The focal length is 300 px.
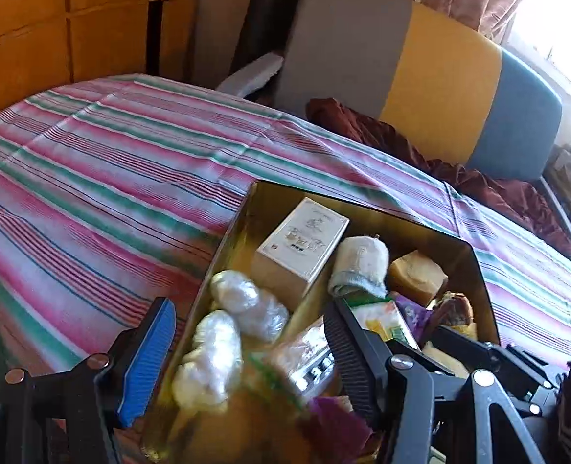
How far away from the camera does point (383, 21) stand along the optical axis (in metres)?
0.78

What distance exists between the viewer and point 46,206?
0.27 m

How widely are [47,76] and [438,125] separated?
1.20 m

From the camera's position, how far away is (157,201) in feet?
1.05

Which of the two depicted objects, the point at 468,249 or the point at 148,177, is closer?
the point at 468,249

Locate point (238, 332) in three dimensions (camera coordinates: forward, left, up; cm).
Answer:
(21.3, 3.4, -7.5)

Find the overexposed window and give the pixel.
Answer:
(569, 7)

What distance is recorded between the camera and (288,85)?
961 millimetres

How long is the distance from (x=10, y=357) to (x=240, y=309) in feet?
0.71

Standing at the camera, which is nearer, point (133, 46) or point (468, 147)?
point (133, 46)

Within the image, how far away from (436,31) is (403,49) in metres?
0.15

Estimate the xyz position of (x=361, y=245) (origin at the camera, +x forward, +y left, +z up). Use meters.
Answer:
(0.285, -0.074, -0.014)

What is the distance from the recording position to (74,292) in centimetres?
21.7

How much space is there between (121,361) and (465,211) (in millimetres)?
551

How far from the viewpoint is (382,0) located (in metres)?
0.75

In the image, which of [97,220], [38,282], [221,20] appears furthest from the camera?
[221,20]

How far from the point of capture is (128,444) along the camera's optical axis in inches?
6.06

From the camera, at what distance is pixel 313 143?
18.50 inches
